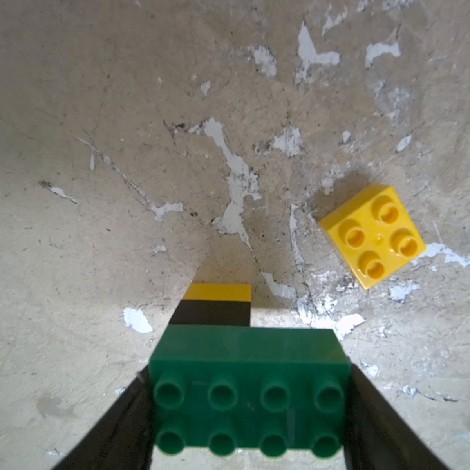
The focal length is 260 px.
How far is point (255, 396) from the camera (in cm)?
8.1
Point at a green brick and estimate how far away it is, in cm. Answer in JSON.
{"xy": [252, 387], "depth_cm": 8.0}
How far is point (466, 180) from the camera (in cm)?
12.8
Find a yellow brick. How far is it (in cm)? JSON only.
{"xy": [369, 227], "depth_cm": 11.2}
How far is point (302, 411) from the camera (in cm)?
8.1
